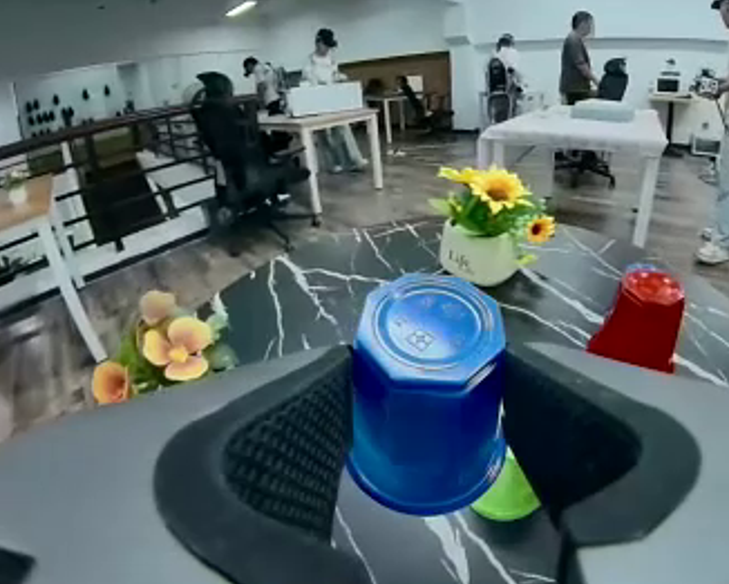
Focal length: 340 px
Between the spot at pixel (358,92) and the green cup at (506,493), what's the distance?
Approx. 10.2 feet.
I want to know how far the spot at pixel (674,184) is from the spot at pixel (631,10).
Approx. 8.2 feet.
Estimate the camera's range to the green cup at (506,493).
Approx. 0.8 feet.
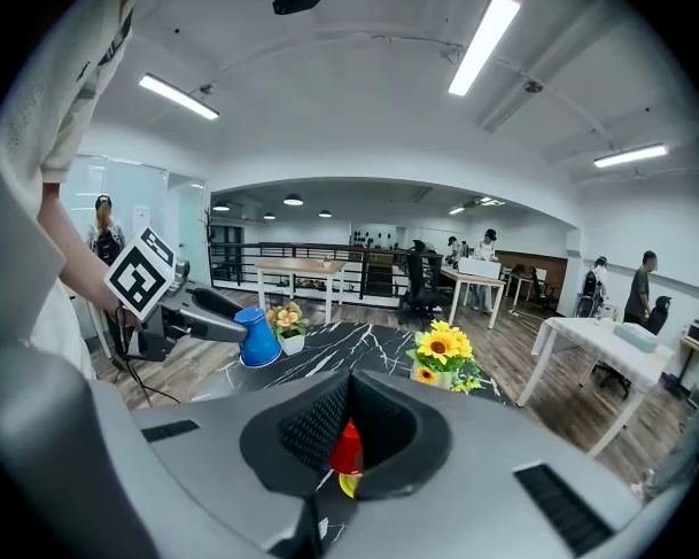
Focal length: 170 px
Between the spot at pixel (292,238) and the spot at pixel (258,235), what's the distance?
Approx. 4.0 feet.
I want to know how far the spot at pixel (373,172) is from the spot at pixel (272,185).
Approx. 6.4 feet.
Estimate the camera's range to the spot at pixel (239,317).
Approx. 0.8 feet.
